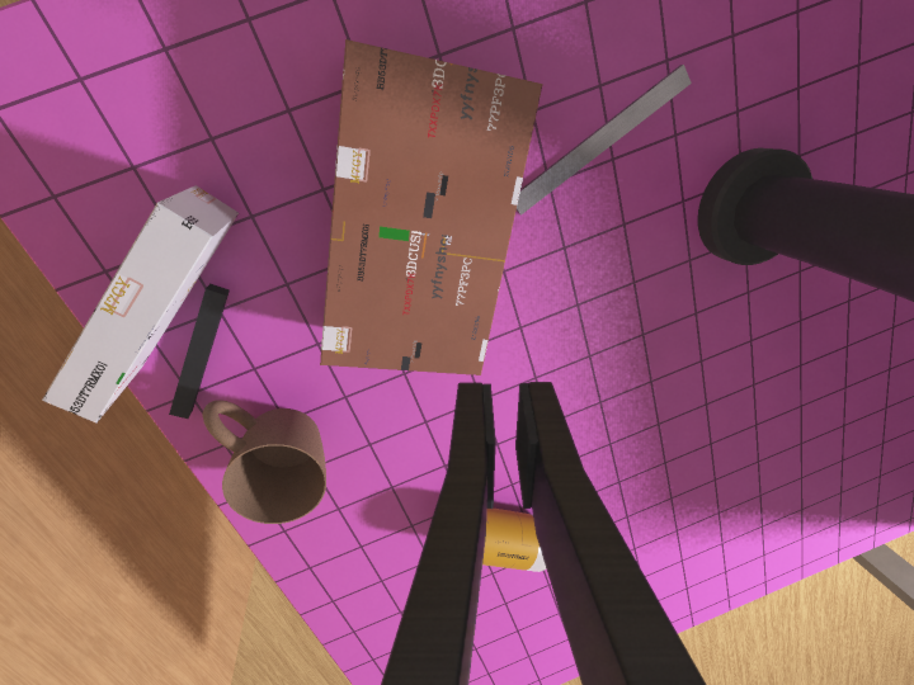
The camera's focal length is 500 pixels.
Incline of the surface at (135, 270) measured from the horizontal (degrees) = 0
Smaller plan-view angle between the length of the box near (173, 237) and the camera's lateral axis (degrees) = 52
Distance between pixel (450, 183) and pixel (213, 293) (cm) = 17.9
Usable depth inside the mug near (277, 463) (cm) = 5.7
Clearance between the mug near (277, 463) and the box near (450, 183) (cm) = 6.8
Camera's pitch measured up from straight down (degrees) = 27
